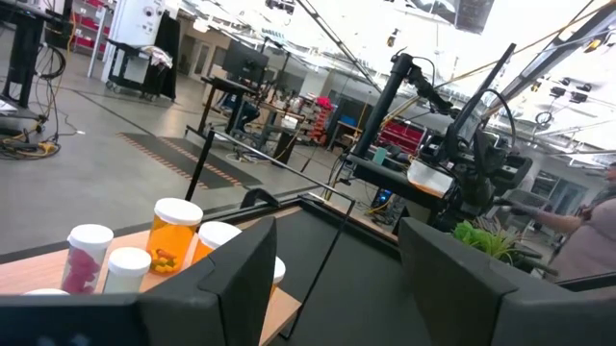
Along the gripper's axis, how far is the white cap near (x=178, y=211) ahead of the jaws? Tell me briefly.
=> Still 21.4 cm.
offset fingertips→the round cap near (x=217, y=232), gripper frame, all three axes
Answer in a sentence.
=> 11.3 cm left, 11.8 cm down and 20.1 cm forward to get there.
Which direction and how far sideways to align the fingertips with the white cap near (x=178, y=211)? Tell me briefly.
=> 15.8 cm left or so.
